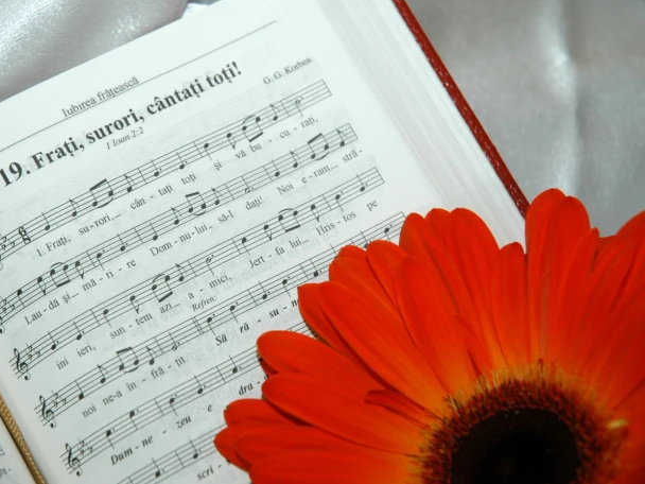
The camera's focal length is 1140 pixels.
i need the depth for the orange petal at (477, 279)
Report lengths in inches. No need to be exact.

Approx. 9in.

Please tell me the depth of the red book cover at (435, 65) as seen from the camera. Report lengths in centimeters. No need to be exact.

Approx. 26cm.

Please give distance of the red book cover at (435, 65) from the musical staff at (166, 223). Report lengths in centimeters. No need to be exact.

Approx. 7cm.

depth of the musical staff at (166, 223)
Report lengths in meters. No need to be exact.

Approx. 0.25m.

